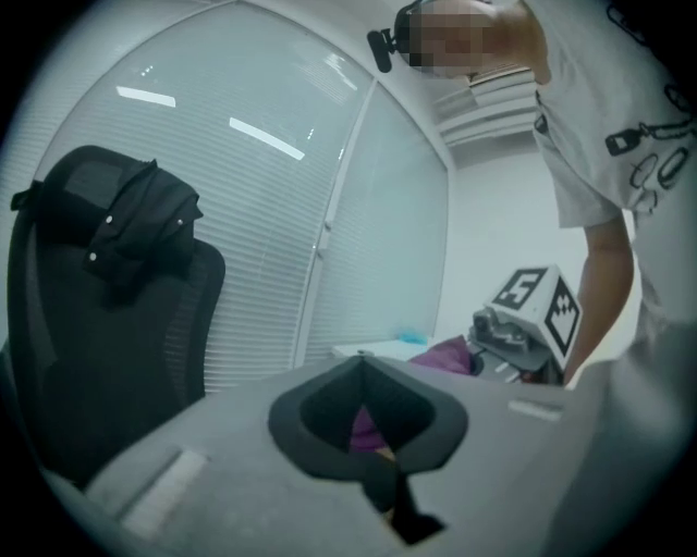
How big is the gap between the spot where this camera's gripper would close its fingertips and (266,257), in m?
0.463

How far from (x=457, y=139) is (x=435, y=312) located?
1811 mm

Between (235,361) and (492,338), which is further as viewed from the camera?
(235,361)

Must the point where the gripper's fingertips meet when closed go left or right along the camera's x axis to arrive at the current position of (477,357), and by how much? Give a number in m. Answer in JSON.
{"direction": "right", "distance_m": 0.119}

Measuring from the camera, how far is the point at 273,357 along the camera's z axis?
481mm

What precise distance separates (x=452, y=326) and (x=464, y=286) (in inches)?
13.87

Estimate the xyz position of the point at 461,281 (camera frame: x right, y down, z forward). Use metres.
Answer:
(0.925, 0.035, 1.259)

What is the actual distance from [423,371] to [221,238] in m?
0.530

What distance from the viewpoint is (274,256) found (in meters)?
0.483

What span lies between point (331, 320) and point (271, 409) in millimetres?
580

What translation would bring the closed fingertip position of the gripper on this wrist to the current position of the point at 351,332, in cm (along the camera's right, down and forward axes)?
(-1.5, 18.3, 56.9)

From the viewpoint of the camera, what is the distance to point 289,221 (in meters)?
0.504

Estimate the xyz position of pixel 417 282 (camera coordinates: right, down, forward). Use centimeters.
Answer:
(41.3, 3.3, 100.9)

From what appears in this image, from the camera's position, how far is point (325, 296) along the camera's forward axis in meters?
0.597

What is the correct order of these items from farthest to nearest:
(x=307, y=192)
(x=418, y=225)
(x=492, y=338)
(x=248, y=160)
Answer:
(x=418, y=225), (x=307, y=192), (x=248, y=160), (x=492, y=338)

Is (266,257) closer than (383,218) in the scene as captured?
Yes

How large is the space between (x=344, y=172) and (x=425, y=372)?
2.379 ft

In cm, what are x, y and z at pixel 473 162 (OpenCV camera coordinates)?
(139.5, -133.5, 142.2)

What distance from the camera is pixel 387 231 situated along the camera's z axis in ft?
2.628

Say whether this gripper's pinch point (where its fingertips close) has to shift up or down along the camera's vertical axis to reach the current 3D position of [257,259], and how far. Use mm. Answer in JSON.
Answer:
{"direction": "up", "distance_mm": 106}

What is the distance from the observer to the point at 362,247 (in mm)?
702

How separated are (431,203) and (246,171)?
119.9 cm

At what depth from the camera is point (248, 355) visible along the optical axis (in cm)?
43.1

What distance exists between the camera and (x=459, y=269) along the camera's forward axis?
1.296 m

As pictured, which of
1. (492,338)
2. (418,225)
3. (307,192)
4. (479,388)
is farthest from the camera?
(418,225)

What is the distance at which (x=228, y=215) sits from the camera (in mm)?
386

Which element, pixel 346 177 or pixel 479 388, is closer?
pixel 479 388
